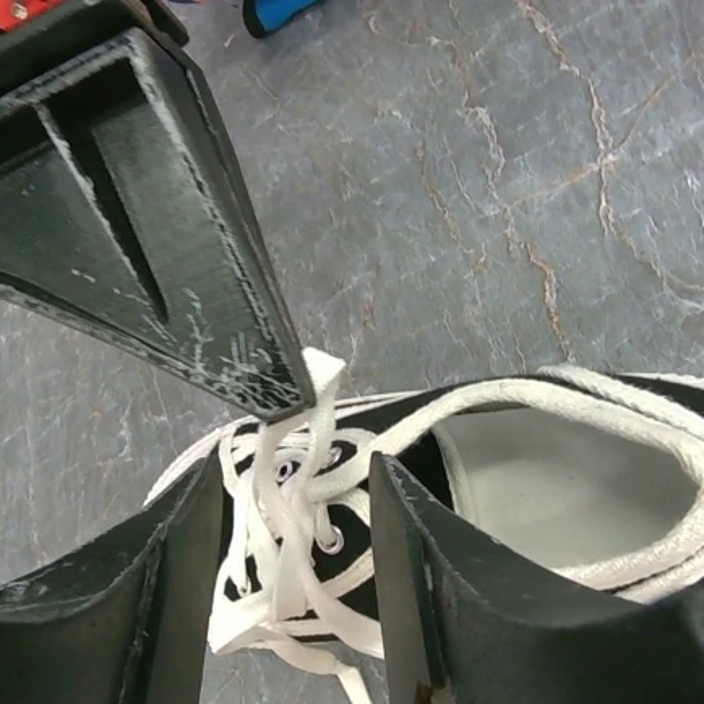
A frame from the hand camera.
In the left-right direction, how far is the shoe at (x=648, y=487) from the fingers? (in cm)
9.7 to the right
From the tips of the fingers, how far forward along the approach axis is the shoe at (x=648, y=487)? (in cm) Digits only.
0.9
